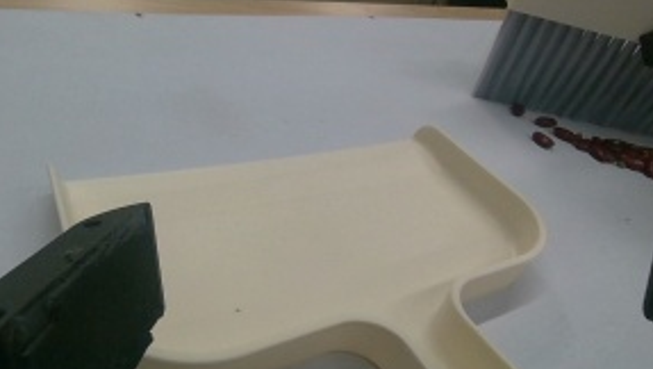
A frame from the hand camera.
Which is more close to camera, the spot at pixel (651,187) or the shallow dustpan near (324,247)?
shallow dustpan near (324,247)

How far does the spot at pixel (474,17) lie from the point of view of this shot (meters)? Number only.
0.605

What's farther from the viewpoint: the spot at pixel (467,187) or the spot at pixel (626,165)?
spot at pixel (626,165)

